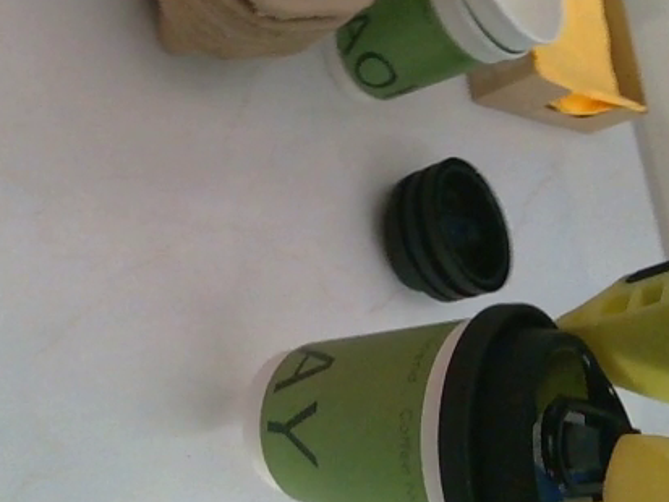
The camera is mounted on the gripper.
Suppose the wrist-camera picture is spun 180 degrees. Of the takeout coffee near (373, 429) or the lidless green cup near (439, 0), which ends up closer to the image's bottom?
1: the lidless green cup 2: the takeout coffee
1
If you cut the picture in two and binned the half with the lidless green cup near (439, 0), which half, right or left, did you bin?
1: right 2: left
1
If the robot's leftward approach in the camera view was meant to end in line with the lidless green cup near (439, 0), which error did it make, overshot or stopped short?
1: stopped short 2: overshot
2
